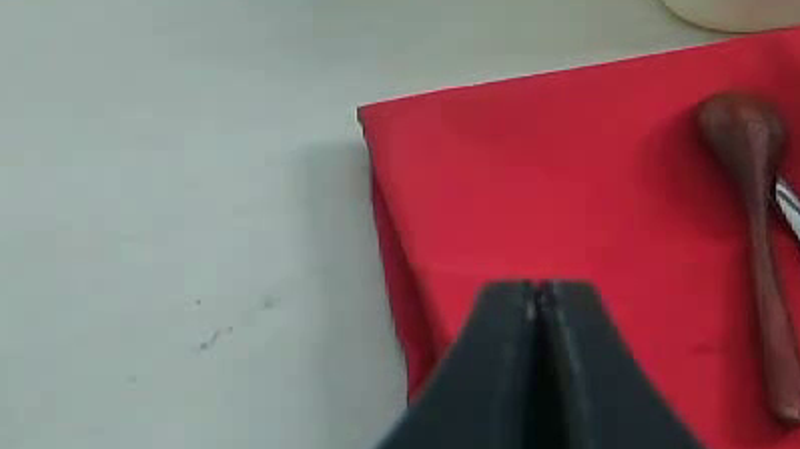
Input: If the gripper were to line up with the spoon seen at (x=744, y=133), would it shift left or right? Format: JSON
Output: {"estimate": "right"}
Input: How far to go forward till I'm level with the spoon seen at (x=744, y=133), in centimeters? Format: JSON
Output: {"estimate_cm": 28.8}
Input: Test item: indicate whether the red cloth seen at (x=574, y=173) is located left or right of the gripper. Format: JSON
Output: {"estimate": "right"}
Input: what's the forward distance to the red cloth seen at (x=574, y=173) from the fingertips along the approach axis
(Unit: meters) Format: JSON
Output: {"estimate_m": 0.281}
